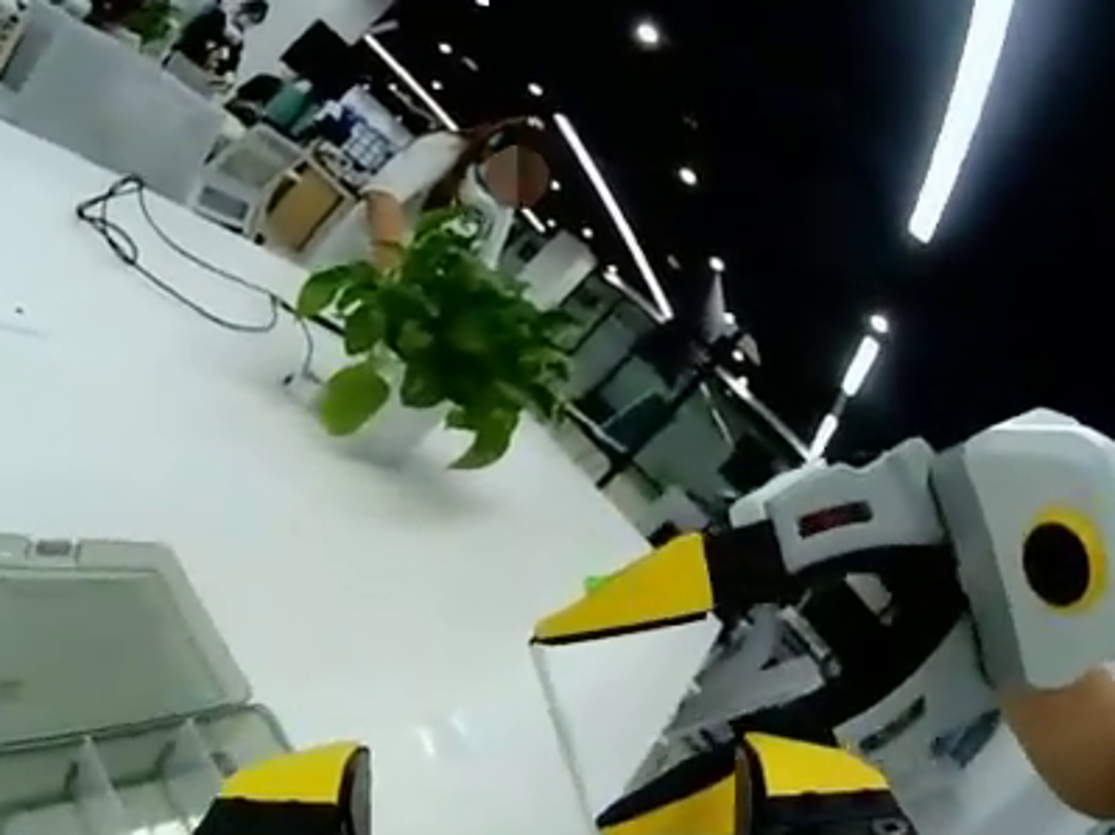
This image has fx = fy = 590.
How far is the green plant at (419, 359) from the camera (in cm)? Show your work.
True span: about 27.3 cm
Edges: (318, 413), (529, 302)
Span in pixels = sqrt((529 - 318)^2 + (413 - 302)^2) = 238 px
Depth = focal length * true span / span in pixels = 590 * 27.3 / 238 = 67.7 cm
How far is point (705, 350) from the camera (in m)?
2.136
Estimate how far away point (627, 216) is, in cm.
535.0
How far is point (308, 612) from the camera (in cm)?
41.0
